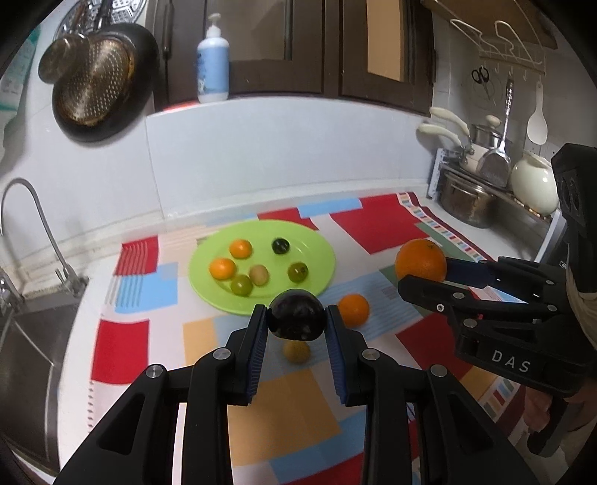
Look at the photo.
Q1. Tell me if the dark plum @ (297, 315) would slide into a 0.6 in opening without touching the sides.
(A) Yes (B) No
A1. B

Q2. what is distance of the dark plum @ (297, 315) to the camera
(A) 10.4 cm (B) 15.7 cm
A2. A

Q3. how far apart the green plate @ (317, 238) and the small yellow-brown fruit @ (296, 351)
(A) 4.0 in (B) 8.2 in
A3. B

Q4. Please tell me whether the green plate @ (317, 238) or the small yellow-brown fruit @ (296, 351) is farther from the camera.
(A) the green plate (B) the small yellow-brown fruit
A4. A

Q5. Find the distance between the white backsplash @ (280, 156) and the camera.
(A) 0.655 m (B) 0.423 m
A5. B

